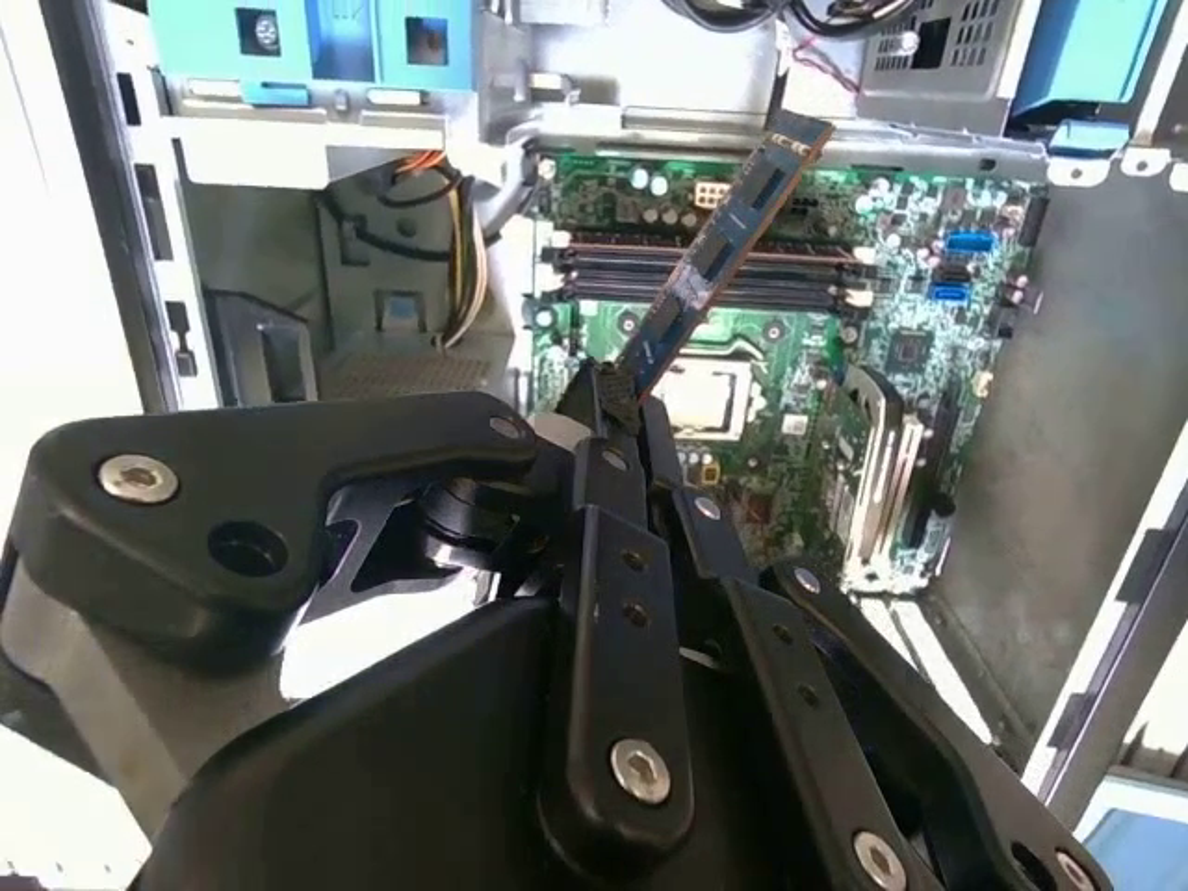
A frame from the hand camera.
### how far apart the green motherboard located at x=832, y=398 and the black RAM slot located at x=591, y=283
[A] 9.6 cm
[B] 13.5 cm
B

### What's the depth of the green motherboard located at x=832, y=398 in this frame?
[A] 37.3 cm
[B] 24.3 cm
A

